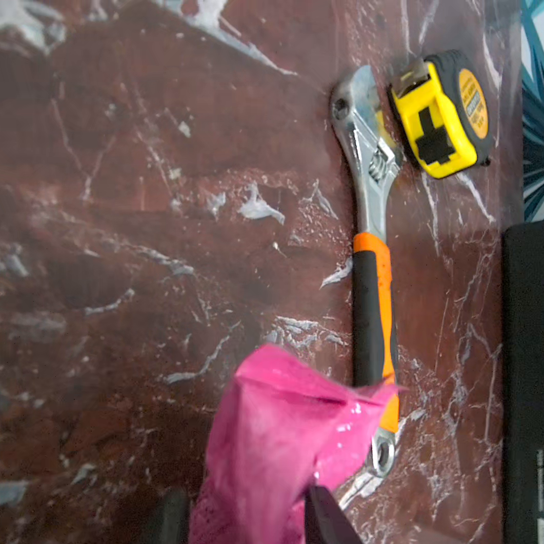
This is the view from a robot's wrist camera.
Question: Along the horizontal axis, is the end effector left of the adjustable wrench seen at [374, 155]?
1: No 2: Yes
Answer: 2

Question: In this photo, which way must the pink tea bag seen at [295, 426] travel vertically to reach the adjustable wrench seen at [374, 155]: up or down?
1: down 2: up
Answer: 2

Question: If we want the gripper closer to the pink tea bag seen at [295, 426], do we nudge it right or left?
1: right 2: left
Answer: 1

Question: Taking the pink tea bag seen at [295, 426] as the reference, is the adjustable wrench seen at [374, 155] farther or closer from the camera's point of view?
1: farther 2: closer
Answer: 1

